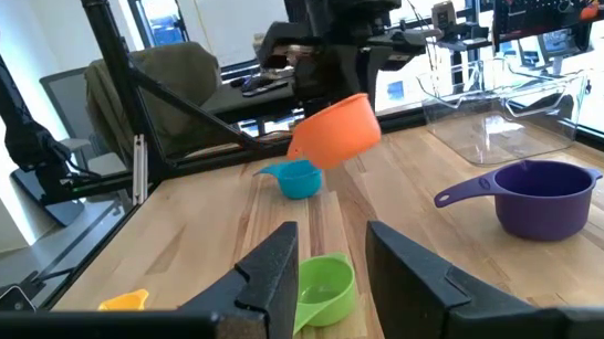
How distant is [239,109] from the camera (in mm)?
1108

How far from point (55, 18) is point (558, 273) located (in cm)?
398.7

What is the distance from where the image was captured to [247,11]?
3.12 metres

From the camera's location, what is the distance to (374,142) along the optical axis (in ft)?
1.13

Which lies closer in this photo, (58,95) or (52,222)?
(58,95)

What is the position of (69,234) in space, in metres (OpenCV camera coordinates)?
(-1.784, 0.500, 2.733)

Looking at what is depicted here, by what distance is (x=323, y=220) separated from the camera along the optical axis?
484 mm

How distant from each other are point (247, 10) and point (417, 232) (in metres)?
3.12

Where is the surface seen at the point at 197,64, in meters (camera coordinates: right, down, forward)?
(-0.432, -0.434, 1.493)

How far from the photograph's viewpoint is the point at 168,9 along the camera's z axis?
3.22 m

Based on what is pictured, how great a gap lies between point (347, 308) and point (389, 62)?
277 mm

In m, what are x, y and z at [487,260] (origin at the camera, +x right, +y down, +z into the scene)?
(0.179, 0.088, 0.345)

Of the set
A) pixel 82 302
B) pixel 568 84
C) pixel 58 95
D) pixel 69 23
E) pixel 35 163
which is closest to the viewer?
pixel 82 302

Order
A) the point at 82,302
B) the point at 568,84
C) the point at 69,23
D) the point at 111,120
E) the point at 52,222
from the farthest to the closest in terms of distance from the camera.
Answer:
the point at 69,23 → the point at 52,222 → the point at 111,120 → the point at 568,84 → the point at 82,302

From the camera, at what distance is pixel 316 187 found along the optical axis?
1.830 ft

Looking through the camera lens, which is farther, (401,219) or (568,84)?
(568,84)

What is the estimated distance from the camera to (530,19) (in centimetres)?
207.6

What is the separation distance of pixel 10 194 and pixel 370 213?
3115 millimetres

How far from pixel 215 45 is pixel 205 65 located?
1.89 metres

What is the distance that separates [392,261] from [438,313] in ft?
0.07

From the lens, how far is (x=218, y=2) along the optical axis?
3.09 meters

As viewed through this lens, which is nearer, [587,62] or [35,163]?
[35,163]

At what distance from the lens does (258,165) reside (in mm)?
751
